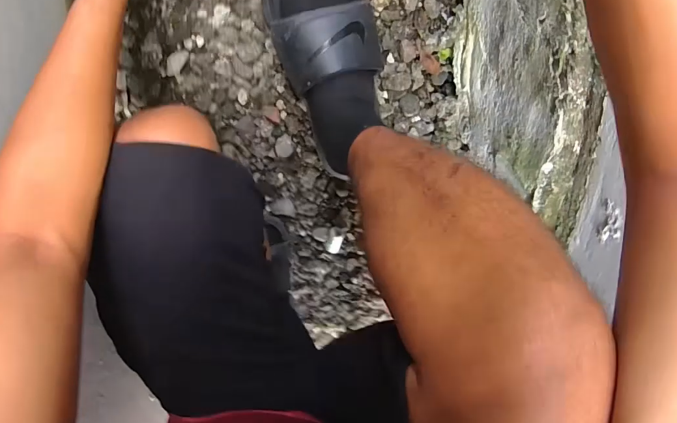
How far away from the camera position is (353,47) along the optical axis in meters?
0.403

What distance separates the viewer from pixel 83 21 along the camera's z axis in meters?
0.218

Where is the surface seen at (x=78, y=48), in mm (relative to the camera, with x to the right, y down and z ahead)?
(-176, -108, 215)

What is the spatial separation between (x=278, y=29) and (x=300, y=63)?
4.5 cm

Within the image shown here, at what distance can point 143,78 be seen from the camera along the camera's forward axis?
43.5 centimetres

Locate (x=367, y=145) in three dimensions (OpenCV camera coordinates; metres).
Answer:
(0.027, -0.060, 0.367)

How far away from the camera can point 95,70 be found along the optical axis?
22.3 centimetres

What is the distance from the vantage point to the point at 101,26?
0.742 feet

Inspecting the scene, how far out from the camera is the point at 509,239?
19.5 cm

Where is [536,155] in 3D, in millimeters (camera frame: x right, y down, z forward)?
(214, -50, 389)

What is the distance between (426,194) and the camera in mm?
265

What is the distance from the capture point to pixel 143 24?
398 millimetres

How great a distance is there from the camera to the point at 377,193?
12.00 inches
